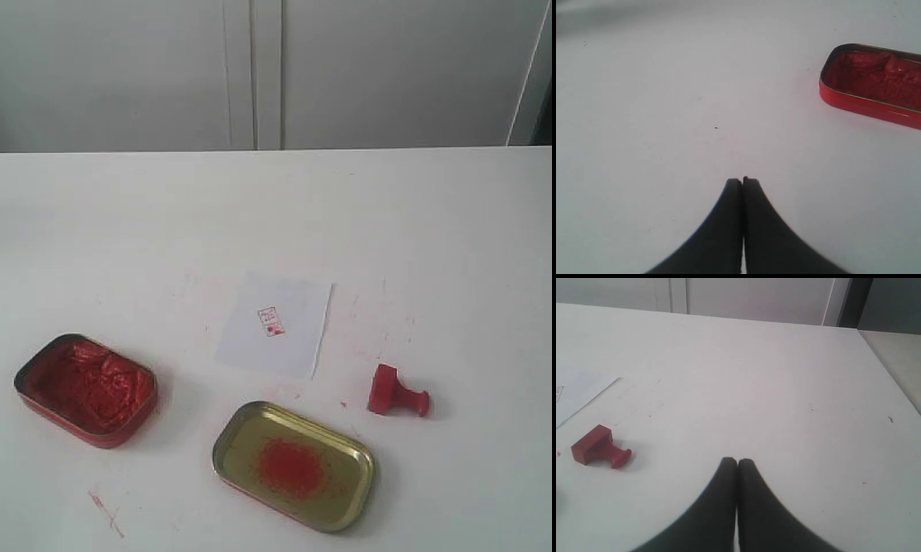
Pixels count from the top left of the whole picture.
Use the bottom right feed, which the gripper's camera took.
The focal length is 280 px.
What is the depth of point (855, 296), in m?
0.705
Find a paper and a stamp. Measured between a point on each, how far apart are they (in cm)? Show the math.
Paper: at (579, 395), depth ~ 42.6 cm
Stamp: at (599, 447), depth ~ 32.5 cm
Offset in the image plane ~ 10.0 cm
Depth offset = 42.6 - 32.5 = 10.1 cm
Straight-line distance = sqrt(offset in the image plane**2 + depth offset**2) = sqrt(10.0**2 + 10.1**2) = 14.2 cm
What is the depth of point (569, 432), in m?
0.366
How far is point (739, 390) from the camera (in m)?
0.447
